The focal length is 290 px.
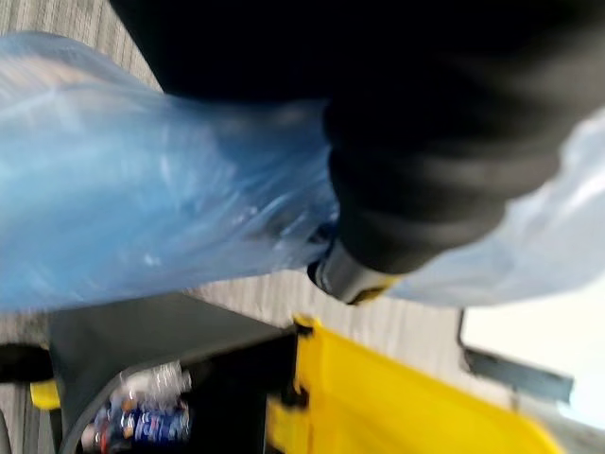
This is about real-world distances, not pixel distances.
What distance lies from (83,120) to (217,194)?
4.7 cm

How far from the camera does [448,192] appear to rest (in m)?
0.050

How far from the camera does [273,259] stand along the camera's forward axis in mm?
120

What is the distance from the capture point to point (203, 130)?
8.7 cm

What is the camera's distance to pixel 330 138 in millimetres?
55

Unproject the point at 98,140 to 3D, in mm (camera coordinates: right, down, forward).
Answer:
(-64, -32, 90)

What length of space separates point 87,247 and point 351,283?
0.268 feet

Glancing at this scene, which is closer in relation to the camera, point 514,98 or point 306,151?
point 514,98

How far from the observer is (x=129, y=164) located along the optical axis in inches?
3.48

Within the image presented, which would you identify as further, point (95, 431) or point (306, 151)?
point (95, 431)

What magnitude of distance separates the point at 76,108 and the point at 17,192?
30 mm

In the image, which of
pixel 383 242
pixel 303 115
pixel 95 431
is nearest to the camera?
pixel 383 242

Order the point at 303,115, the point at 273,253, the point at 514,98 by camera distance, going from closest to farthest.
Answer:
the point at 514,98 < the point at 303,115 < the point at 273,253

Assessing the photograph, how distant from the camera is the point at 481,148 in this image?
0.046m

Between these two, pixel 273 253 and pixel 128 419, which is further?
pixel 128 419

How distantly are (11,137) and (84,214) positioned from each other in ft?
0.108

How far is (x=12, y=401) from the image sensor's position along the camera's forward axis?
0.495 meters

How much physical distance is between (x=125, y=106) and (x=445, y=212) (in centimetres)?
9.8

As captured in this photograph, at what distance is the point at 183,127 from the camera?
0.087 metres

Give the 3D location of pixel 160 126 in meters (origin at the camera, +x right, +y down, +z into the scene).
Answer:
(-0.044, -0.035, 0.088)

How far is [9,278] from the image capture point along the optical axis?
0.091m

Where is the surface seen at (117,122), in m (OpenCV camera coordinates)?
(-0.059, -0.037, 0.091)
